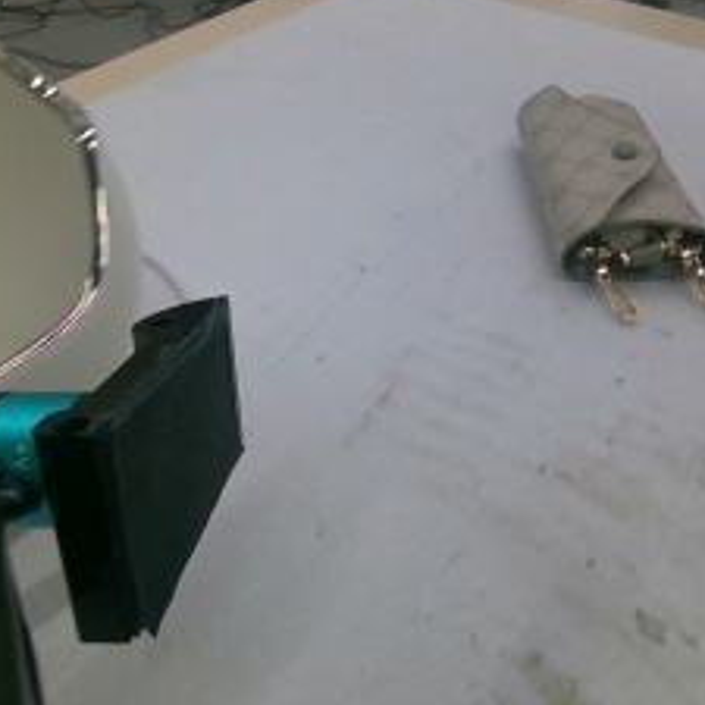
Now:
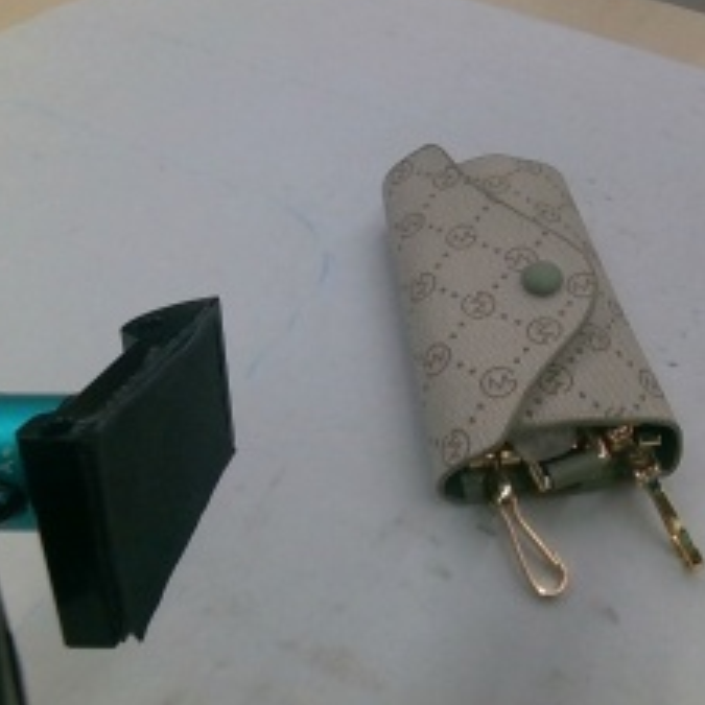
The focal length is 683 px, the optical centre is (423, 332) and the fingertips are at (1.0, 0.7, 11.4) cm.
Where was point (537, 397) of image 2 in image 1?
[622, 208]
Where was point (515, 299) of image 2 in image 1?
[608, 160]
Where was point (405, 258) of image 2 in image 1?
[536, 147]
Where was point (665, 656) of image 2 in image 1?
[701, 353]
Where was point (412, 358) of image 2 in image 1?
[541, 201]
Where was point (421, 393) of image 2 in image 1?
[549, 213]
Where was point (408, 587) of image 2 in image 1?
[542, 313]
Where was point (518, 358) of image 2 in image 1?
[610, 187]
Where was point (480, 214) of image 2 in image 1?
[585, 120]
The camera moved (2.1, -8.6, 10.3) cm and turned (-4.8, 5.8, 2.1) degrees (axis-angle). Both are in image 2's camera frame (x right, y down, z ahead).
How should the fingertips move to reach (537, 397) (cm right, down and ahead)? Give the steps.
In image 1: (622, 208)
Lens distortion: small
Corrected for the turn = (622, 208) rotated by (4.8, -5.8, -2.1) degrees = (546, 146)
Shift in y = 146 - 397 = -251 px
Pixels from centre = 146 - 332 = -186 px
Depth = (focal length * move down - pixels from centre * move ahead) / shift = (683 * (-8.6) - (-186) * 10.3) / (-251) = (-5873.8 - (-1915.8)) / (-251) = -3958 / (-251) = 15.8 cm
Right of the camera = (x - centre x) * depth / focal length = (537 - 423) * 15.8 / 683 = 2.6 cm
Down from the camera = (y - centre y) * depth / focal length = (397 - 332) * 15.8 / 683 = 1.5 cm
From the fingertips = (right, down, depth) - fingertips = (2.6, 1.5, 15.8) - (1.0, 0.7, 11.4) = (1.6, 0.8, 4.4) cm
Between the fingers? no
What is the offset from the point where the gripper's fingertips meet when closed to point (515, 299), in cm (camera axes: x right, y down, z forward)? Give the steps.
In image 1: (608, 160)
Lens distortion: small
Corrected for the turn = (608, 160) rotated by (4.8, -5.8, -2.1) degrees = (532, 97)
Shift in y = 97 - 299 = -202 px
Pixels from centre = 97 - 332 = -235 px
Depth = (focal length * move down - pixels from centre * move ahead) / shift = (683 * (-8.6) - (-235) * 10.3) / (-202) = (-5873.8 - (-2420.5)) / (-202) = -3453.3 / (-202) = 17.1 cm
Right of the camera = (x - centre x) * depth / focal length = (515 - 423) * 17.1 / 683 = 2.3 cm
Down from the camera = (y - centre y) * depth / focal length = (299 - 332) * 17.1 / 683 = -0.8 cm
From the fingertips = (right, down, depth) - fingertips = (2.3, -0.8, 17.1) - (1.0, 0.7, 11.4) = (1.3, -1.5, 5.7) cm
Between the fingers? no
